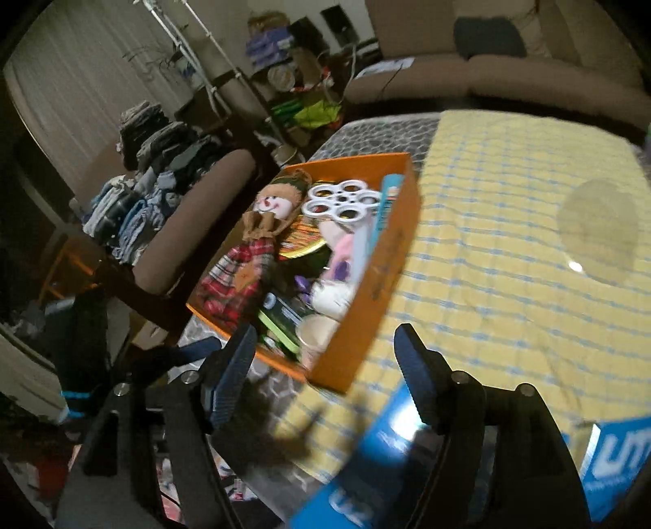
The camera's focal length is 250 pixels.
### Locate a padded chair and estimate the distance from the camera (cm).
(195, 228), 84.8 cm

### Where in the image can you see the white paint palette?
(346, 200)

